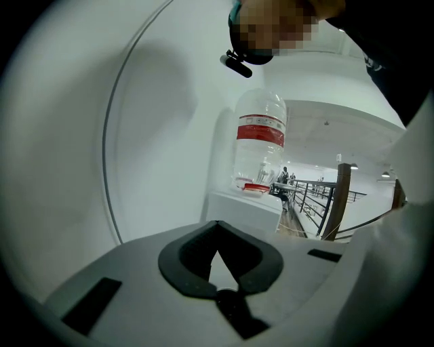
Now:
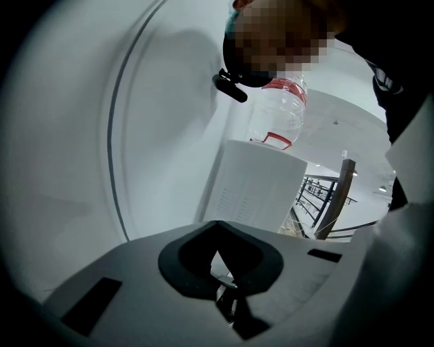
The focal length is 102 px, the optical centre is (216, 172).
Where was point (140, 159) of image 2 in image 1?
[143, 236]
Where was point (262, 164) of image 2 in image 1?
[240, 215]
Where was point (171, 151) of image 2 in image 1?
[163, 222]
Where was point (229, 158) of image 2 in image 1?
[213, 208]
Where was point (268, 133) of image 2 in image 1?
[245, 185]
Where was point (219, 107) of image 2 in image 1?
[197, 170]
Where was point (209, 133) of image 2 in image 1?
[192, 195]
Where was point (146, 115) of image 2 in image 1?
[139, 212]
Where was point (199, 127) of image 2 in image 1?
[182, 196]
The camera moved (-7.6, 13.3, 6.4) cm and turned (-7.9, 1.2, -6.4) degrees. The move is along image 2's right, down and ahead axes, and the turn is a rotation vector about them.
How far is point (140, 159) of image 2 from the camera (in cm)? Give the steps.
Same point in image 1: (143, 236)
Lens distortion: too large to triangulate
Depth by eye ≈ 14.9 cm
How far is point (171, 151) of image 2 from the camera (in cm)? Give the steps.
Same point in image 1: (163, 222)
Lens distortion: too large to triangulate
Depth by eye ≈ 20.1 cm
